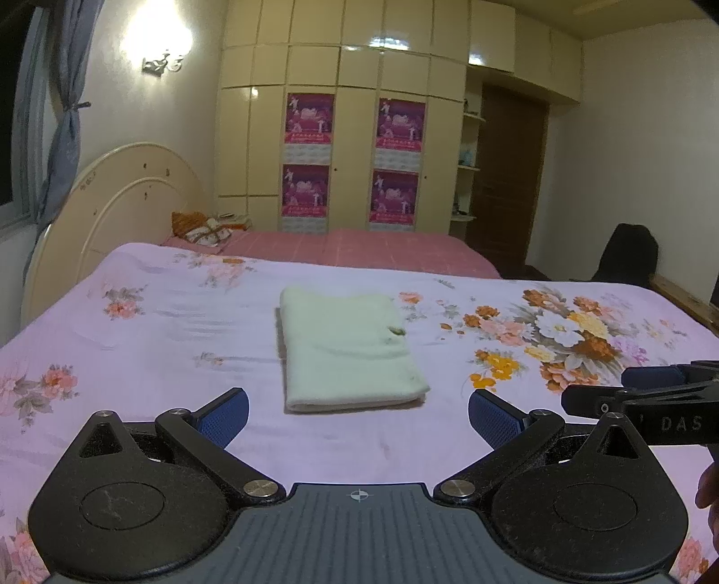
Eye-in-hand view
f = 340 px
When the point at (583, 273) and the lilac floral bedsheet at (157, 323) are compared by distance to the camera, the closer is the lilac floral bedsheet at (157, 323).
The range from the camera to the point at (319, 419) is thirty-eight centimetres.
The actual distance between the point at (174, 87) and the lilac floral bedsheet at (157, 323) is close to one hundred seventy-five centimetres.
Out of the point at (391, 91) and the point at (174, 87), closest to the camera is the point at (174, 87).
